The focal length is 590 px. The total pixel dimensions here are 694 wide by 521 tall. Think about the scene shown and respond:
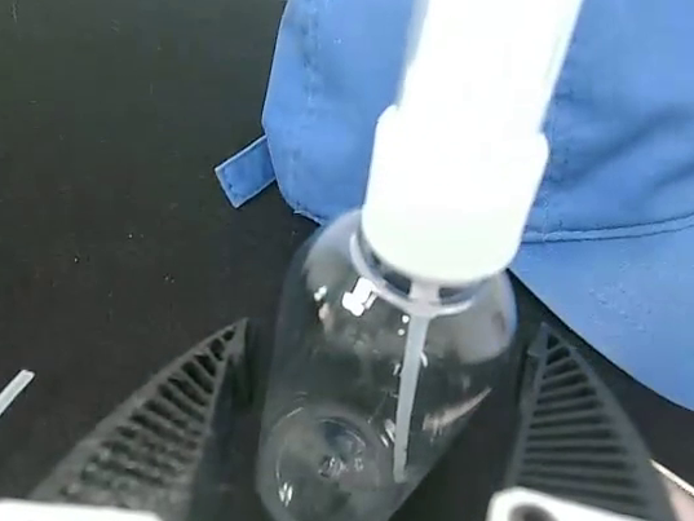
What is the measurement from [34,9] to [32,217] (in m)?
0.154

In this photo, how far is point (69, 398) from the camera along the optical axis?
0.165 metres

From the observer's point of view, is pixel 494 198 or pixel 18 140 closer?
pixel 494 198

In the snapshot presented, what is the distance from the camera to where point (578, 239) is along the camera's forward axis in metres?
0.204

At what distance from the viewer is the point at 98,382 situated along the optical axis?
0.555 ft

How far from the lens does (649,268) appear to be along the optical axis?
201 millimetres

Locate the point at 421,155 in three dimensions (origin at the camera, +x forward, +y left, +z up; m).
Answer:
(0.090, -0.011, 0.016)

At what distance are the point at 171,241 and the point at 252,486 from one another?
0.091 meters

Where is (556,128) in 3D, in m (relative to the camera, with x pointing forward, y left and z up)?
(0.185, -0.065, 0.041)

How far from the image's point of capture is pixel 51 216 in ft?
0.697

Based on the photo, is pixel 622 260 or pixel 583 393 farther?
pixel 622 260

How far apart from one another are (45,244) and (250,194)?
7.5 cm

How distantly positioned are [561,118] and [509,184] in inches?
4.17

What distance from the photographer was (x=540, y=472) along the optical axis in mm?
89

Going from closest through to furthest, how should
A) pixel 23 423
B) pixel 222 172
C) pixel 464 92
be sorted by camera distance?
pixel 464 92 < pixel 23 423 < pixel 222 172

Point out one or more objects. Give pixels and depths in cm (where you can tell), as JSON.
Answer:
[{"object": "blue cap", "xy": [633, 168], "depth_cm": 19.0}, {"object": "capped bottle", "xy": [380, 388]}]

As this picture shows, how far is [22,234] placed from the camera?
0.674 ft

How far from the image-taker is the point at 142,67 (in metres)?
0.278
